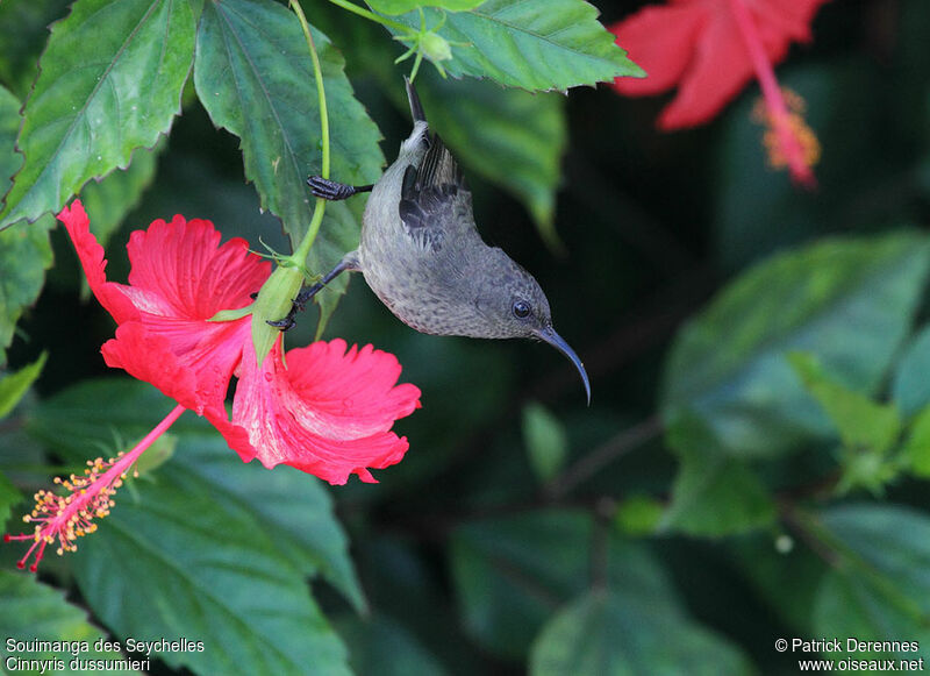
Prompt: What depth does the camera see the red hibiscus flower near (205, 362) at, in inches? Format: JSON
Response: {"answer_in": 15.2}

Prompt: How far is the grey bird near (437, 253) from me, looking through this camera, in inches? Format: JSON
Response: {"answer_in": 14.9}

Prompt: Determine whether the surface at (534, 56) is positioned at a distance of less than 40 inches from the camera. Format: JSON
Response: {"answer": true}

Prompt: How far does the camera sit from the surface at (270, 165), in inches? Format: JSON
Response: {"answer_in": 15.3}

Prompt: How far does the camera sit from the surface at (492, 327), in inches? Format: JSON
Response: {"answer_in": 14.9}

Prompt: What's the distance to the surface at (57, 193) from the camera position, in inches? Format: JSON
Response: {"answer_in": 14.3}

